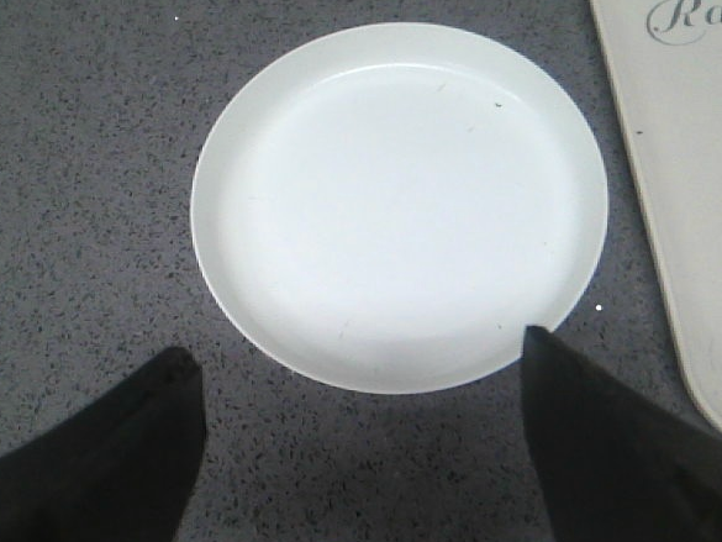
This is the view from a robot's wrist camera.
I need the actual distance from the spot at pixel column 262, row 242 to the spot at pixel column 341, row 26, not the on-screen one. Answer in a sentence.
The actual distance between the spot at pixel column 262, row 242 and the spot at pixel column 341, row 26 is close to 5.5in.
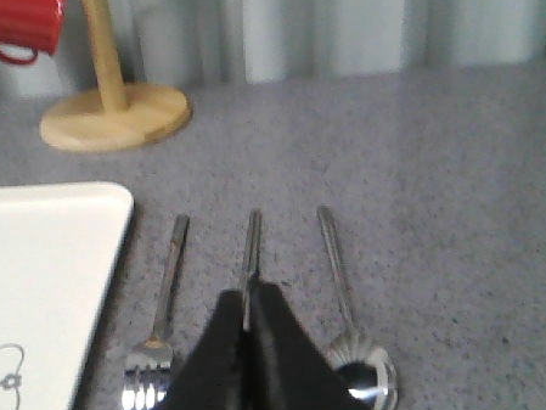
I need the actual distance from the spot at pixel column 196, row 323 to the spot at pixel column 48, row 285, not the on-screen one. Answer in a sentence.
The actual distance between the spot at pixel column 196, row 323 and the spot at pixel column 48, row 285 is close to 4.2in.
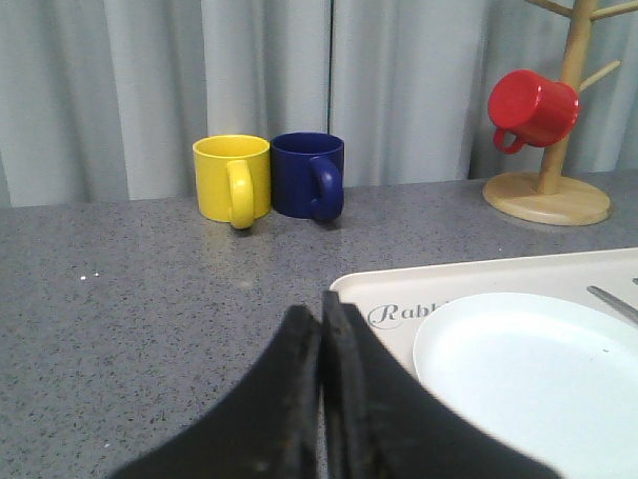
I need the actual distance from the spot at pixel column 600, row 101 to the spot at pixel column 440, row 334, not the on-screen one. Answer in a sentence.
The actual distance between the spot at pixel column 600, row 101 and the spot at pixel column 440, row 334 is close to 19.9in.
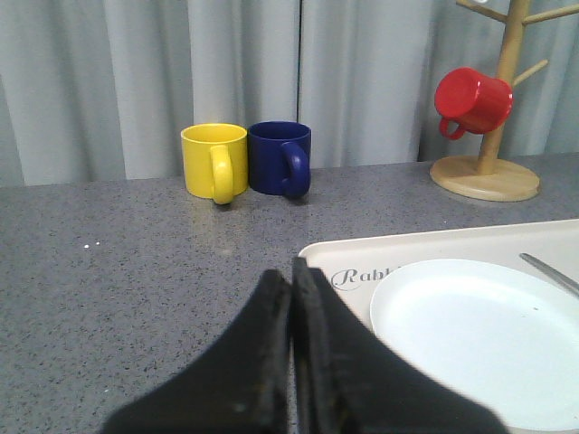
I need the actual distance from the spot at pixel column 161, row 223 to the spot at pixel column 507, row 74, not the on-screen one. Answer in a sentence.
The actual distance between the spot at pixel column 161, row 223 and the spot at pixel column 507, row 74 is close to 19.0in.
